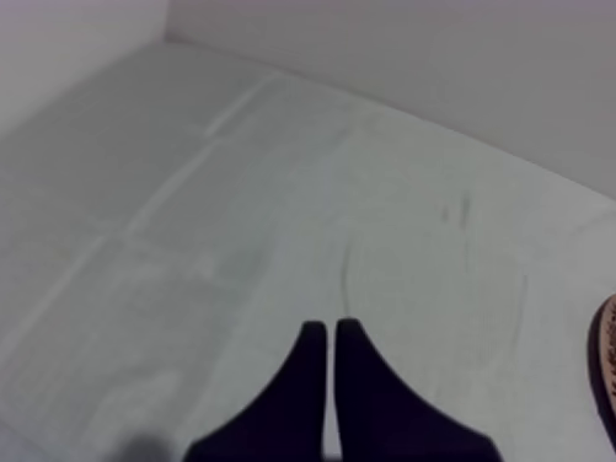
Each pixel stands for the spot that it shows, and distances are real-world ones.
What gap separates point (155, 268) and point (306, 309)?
12.3 centimetres

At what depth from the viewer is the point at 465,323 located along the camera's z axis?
382 mm

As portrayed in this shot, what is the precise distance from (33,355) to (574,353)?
0.45m

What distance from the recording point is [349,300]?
1.240 feet

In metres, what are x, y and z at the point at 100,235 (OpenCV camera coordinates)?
(-0.175, 0.003, 0.374)

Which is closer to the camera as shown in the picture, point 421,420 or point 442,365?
point 421,420

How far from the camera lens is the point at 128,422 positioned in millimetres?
265

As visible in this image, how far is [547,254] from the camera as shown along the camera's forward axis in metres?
0.48

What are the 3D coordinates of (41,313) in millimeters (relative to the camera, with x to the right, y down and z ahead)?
(-197, 60, 306)

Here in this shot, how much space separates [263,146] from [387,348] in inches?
10.55

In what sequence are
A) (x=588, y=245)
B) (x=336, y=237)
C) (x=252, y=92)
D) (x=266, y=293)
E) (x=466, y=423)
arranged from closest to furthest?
1. (x=466, y=423)
2. (x=266, y=293)
3. (x=336, y=237)
4. (x=588, y=245)
5. (x=252, y=92)

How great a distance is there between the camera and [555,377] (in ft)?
1.16

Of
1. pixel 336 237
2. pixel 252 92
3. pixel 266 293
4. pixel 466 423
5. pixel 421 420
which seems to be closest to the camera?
pixel 421 420

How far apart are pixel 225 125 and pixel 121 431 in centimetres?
36.9

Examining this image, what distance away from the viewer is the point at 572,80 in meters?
0.56

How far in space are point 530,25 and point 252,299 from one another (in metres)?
0.50

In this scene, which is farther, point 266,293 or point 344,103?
point 344,103

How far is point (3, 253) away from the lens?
33.7 centimetres

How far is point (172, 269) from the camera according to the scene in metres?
0.36

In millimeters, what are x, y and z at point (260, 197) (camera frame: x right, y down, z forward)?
(-45, -32, 450)

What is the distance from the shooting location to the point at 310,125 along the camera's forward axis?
56.8cm

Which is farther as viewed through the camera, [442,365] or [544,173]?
[544,173]

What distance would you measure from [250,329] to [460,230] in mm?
254
